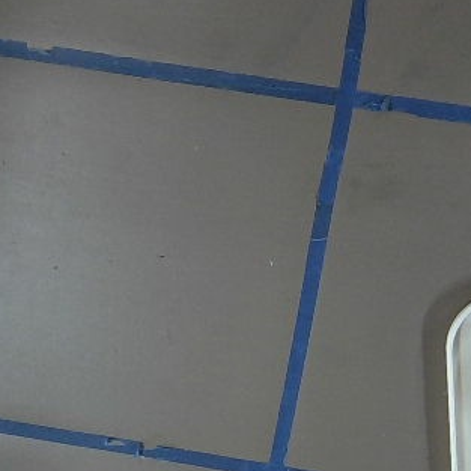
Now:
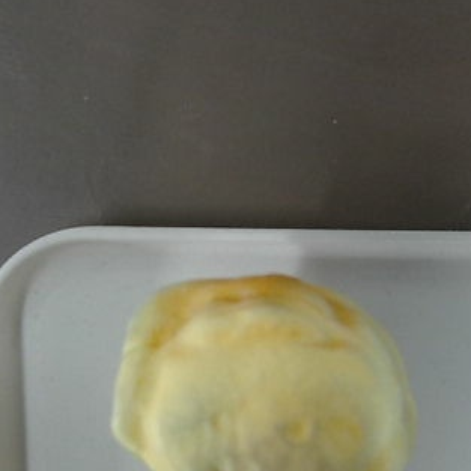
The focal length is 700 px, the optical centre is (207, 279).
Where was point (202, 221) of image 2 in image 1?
out of view
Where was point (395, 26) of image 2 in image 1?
out of view
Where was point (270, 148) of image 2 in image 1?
out of view
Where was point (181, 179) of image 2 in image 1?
out of view
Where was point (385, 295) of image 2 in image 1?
out of view
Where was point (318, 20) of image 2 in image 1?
out of view
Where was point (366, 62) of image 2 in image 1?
out of view
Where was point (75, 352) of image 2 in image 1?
out of view
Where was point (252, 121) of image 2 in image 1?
out of view
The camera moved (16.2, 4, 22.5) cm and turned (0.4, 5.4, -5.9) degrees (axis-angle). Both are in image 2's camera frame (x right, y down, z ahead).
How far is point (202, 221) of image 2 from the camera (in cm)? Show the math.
Same point in image 1: out of view, so can't triangulate
Depth by eye ≈ 20.6 cm
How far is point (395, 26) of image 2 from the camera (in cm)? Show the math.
Same point in image 1: out of view, so can't triangulate
Depth by eye ≈ 19.6 cm
